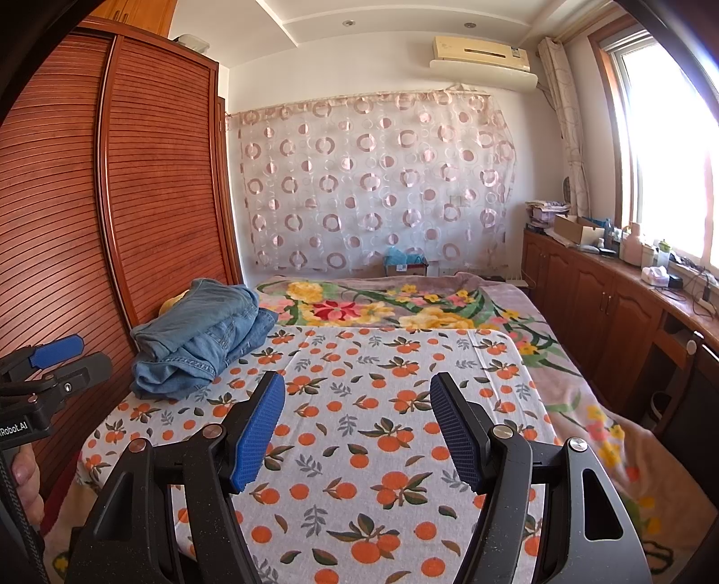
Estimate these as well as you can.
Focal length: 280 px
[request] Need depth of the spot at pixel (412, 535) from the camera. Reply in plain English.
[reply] Around 0.19 metres.
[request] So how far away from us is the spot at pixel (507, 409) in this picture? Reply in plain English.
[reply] The camera is 0.33 metres from the spot at pixel (507, 409).
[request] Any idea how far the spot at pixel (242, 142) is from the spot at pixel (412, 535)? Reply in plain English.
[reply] Approximately 2.63 metres.
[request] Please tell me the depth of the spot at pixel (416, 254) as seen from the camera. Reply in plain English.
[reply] The camera is 2.16 metres from the spot at pixel (416, 254).
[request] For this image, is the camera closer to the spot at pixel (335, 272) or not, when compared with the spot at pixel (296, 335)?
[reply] No.
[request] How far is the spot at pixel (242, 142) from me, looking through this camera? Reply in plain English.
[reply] It's about 1.97 metres away.
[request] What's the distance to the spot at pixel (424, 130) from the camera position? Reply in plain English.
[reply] Somewhere near 1.79 metres.
